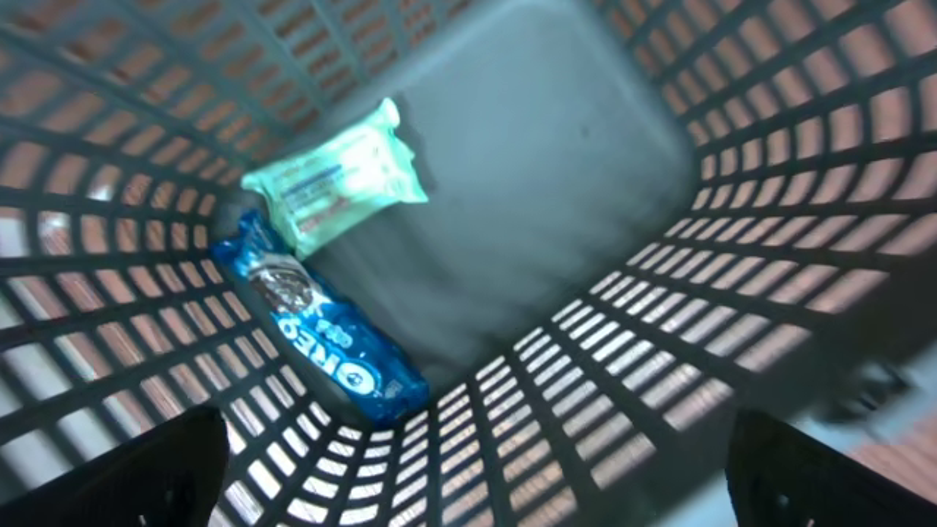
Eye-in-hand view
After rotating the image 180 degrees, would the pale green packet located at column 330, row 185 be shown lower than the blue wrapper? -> Yes
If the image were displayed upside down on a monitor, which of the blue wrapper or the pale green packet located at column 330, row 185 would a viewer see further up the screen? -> The blue wrapper
